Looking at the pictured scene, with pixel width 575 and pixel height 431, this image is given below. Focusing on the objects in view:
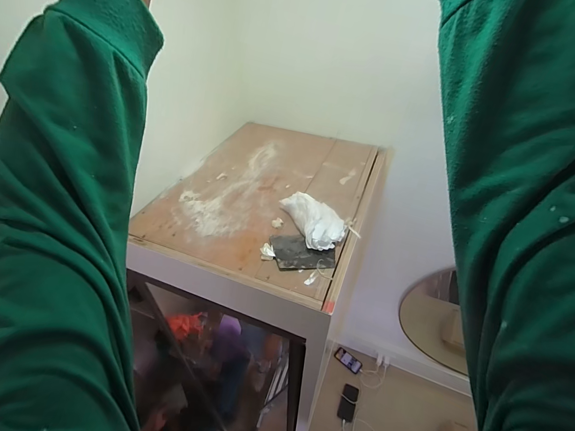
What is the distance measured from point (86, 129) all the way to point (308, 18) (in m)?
0.820

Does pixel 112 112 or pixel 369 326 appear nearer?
pixel 112 112

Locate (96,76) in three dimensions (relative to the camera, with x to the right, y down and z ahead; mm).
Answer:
(-144, -105, 215)

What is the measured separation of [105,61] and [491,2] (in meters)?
0.269

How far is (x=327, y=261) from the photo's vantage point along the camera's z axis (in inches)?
23.08

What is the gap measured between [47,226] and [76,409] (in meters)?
0.124

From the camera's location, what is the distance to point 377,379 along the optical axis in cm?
163.6

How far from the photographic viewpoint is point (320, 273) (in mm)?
568

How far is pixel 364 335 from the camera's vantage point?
1713 millimetres

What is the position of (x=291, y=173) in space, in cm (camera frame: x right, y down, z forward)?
(1.3, -12.1, 82.5)

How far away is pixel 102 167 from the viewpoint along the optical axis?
0.235 metres

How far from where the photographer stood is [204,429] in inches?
70.40

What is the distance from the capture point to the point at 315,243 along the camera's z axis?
0.587 meters

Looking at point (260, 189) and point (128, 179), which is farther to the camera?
point (260, 189)

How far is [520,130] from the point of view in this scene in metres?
0.184

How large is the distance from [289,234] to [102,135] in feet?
1.482

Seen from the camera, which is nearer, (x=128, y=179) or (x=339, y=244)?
(x=128, y=179)

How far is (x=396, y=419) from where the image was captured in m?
1.475

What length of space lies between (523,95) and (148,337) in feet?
6.126

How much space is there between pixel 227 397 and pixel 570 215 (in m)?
2.200

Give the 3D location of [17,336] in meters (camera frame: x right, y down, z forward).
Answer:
(-0.167, 0.075, 0.176)

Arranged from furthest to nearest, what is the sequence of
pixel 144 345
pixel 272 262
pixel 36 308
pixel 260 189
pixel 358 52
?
pixel 144 345 → pixel 358 52 → pixel 260 189 → pixel 272 262 → pixel 36 308

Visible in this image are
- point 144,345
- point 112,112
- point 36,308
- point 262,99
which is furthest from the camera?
point 144,345
